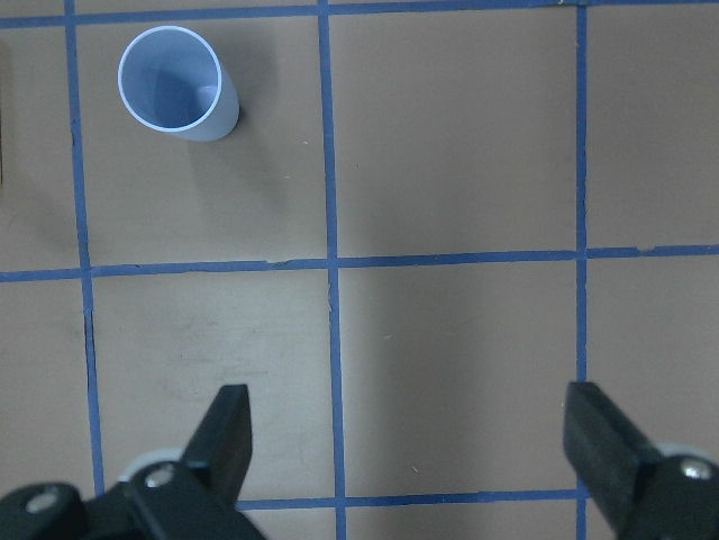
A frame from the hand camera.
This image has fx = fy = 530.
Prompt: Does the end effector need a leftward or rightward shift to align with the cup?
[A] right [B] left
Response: B

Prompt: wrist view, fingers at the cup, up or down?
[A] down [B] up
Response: B

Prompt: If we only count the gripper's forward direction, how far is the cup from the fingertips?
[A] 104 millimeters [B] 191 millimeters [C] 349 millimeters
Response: C

